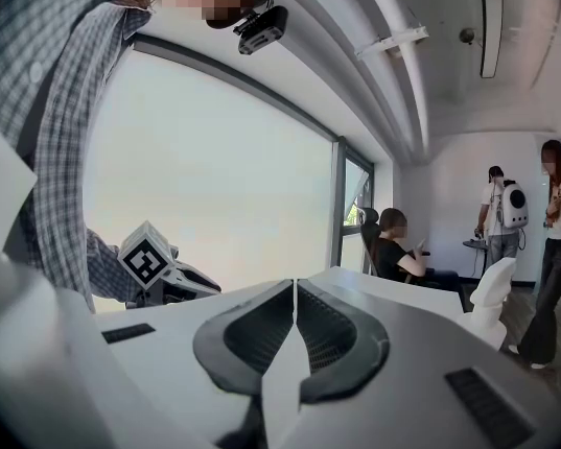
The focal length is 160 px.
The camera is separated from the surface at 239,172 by 84 cm.
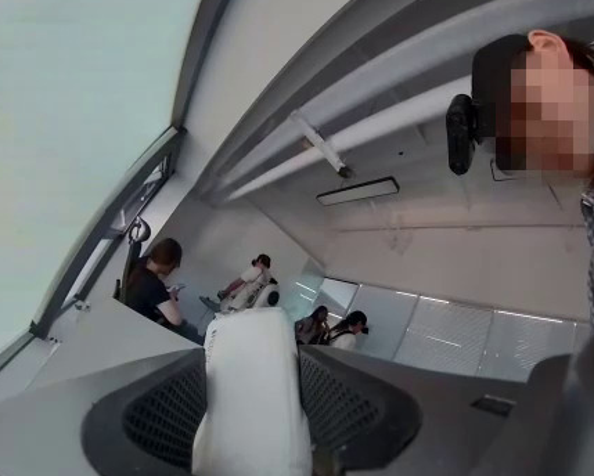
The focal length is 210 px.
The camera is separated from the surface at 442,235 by 322 cm.
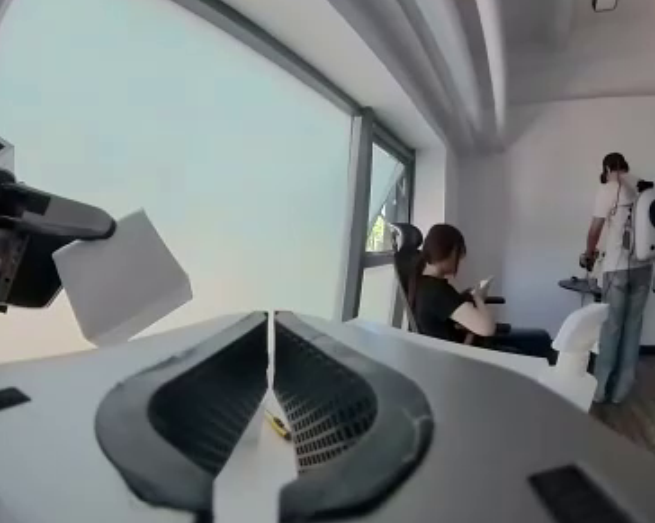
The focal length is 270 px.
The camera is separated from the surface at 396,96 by 126 cm.
